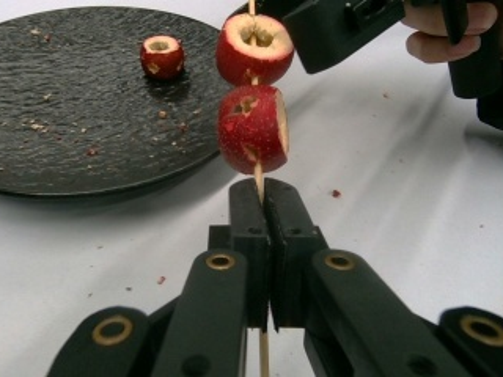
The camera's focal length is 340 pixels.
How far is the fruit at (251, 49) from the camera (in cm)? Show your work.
Real size: about 2.5 cm
Endpoints: (217, 49), (293, 49)
Size in pixels = 293 - 217 = 76 px
Distance = focal length * real size / size in pixels = 340 * 2.5 / 76 = 11.2 cm
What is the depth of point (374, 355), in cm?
4.7
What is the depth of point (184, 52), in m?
0.259
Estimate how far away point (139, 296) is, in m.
0.146
